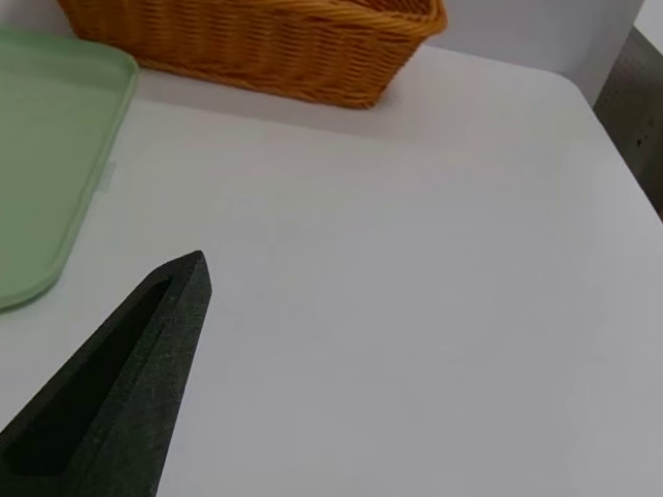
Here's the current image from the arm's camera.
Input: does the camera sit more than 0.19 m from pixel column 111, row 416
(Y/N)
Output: N
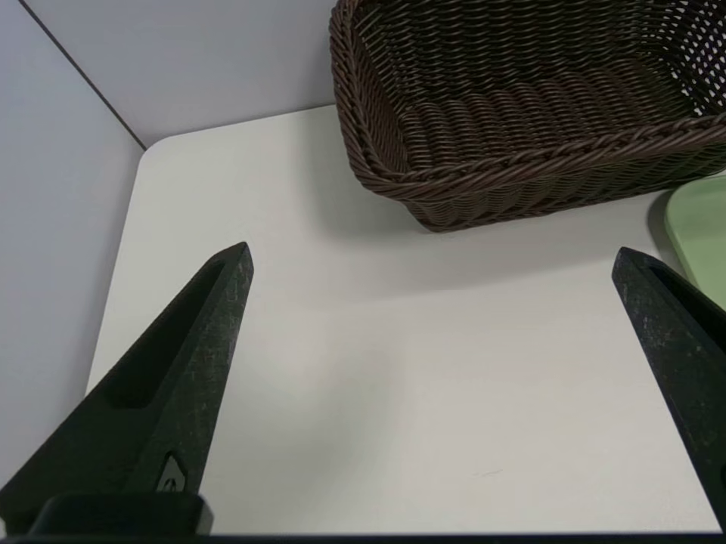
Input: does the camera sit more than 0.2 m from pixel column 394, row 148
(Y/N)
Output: Y
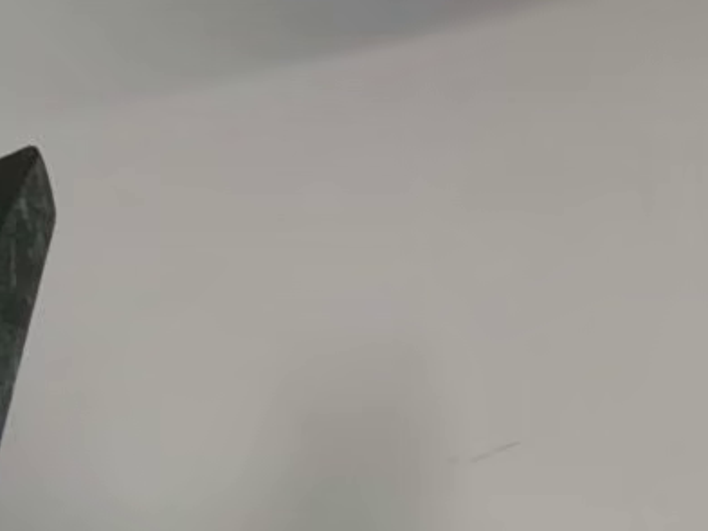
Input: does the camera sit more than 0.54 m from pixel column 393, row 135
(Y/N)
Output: N
